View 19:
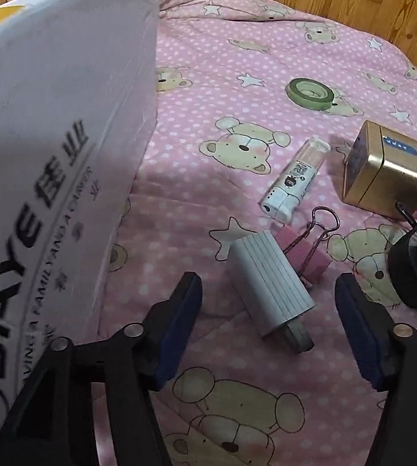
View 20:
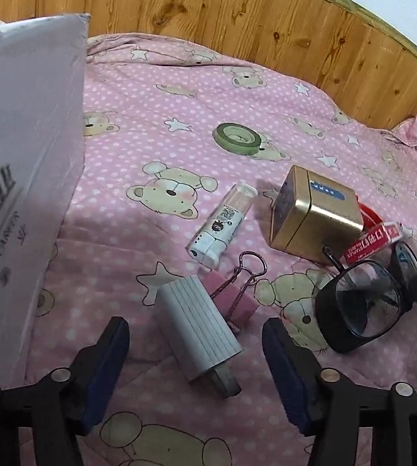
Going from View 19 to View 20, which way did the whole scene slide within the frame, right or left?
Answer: left
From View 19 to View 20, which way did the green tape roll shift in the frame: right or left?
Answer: left
